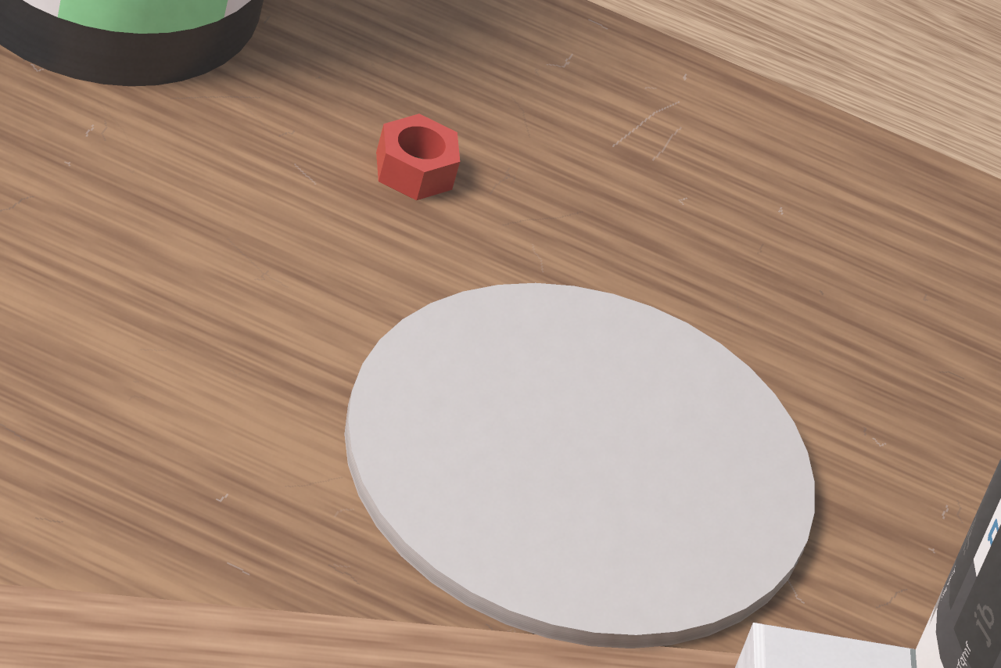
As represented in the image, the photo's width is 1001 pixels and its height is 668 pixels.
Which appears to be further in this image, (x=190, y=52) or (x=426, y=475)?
(x=190, y=52)

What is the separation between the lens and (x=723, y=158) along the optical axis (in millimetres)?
844

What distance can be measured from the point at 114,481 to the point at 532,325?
0.327ft

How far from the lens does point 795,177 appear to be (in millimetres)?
844

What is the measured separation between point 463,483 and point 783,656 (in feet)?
0.439

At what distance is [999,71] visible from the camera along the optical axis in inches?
79.65

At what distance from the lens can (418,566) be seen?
735 mm

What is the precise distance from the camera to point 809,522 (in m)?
0.763

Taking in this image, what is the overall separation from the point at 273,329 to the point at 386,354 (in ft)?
0.079

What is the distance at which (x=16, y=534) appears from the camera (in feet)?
2.365

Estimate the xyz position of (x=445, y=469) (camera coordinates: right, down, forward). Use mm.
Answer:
(-11, 27, 751)

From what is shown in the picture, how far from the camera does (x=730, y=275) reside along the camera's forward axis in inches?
32.15

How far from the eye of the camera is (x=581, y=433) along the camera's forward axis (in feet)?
2.515

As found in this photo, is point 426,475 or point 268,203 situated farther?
point 268,203

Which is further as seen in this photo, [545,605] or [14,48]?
[14,48]

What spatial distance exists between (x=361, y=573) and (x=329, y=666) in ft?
0.082

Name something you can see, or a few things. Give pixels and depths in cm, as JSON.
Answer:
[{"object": "nut", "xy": [423, 145], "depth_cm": 82.0}]

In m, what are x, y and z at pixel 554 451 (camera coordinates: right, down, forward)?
(0.011, 0.023, 0.761)
